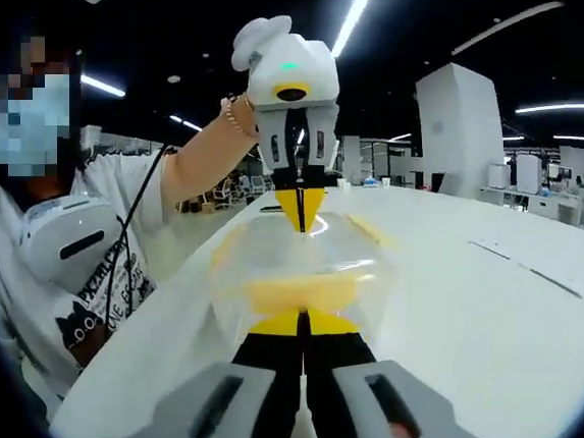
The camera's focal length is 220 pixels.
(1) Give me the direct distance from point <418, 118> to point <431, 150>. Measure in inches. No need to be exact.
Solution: 34
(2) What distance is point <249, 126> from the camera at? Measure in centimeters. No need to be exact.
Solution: 26
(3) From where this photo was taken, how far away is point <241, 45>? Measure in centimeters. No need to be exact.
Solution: 13
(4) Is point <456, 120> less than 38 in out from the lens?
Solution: No.
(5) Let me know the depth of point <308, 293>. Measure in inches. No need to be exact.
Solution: 5
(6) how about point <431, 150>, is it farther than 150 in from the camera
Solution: No.
